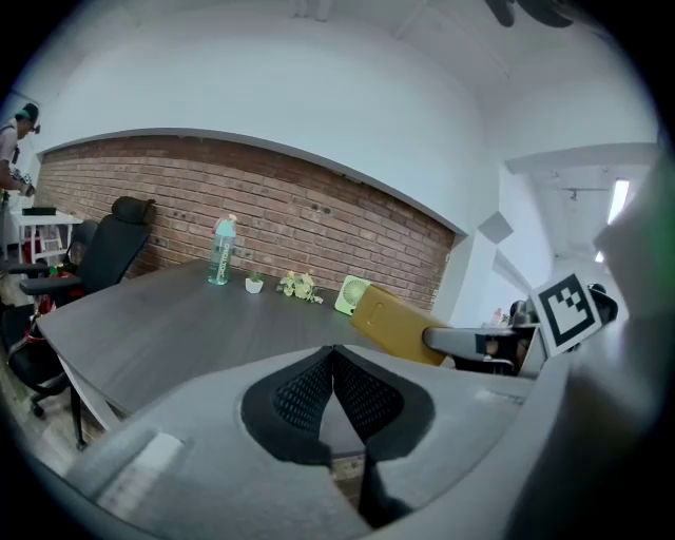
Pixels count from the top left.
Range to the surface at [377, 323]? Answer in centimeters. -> around 22.8 cm
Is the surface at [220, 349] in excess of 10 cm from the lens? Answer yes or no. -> yes
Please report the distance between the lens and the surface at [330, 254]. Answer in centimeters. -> around 94.2 cm
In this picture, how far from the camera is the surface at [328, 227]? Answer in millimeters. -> around 910 mm
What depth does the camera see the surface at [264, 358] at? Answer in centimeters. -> around 29.4 cm
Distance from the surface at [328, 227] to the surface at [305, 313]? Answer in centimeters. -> around 53.8 cm
